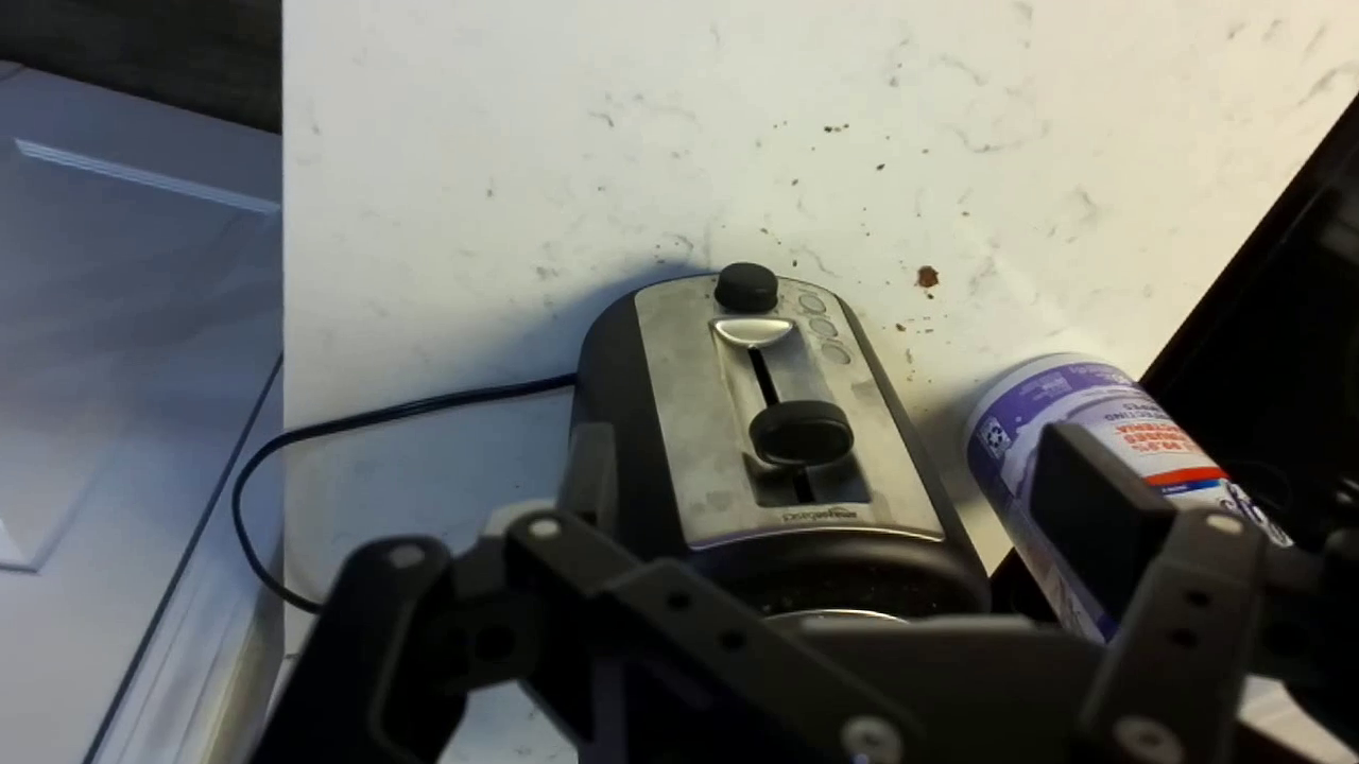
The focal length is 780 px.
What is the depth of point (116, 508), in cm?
60.3
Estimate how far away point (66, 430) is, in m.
0.646
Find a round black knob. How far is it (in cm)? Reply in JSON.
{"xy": [747, 282], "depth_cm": 35.3}
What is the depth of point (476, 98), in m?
0.330
